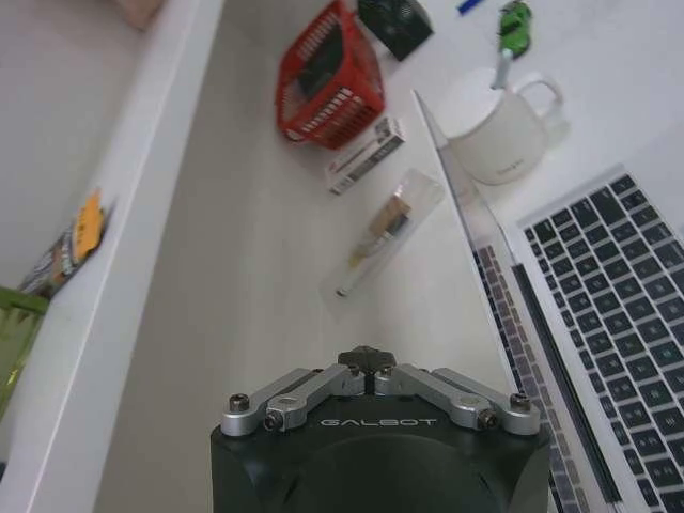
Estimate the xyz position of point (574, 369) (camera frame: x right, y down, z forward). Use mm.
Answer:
(188, 87, 337)

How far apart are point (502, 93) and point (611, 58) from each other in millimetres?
142

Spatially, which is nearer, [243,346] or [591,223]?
[591,223]

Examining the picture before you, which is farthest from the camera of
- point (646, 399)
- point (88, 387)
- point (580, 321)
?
point (580, 321)

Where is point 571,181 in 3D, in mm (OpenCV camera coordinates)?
(227, -81, 412)

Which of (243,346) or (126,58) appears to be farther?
(126,58)

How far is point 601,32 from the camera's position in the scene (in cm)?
45.5

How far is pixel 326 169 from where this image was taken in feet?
2.35

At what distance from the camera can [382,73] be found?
75.7 cm

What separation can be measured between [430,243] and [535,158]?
0.493ft

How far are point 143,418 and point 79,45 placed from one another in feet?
1.49

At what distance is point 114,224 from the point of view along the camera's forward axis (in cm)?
19.0

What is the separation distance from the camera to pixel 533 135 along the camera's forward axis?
1.410 ft

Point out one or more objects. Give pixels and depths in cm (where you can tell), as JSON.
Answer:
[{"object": "small clear packet", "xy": [384, 229]}, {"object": "little box", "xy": [364, 157], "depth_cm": 65.1}]

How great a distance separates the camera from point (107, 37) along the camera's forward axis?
551 millimetres

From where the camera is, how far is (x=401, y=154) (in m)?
0.62

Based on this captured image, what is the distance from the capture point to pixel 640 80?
1.316ft

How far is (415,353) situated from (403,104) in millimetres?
409
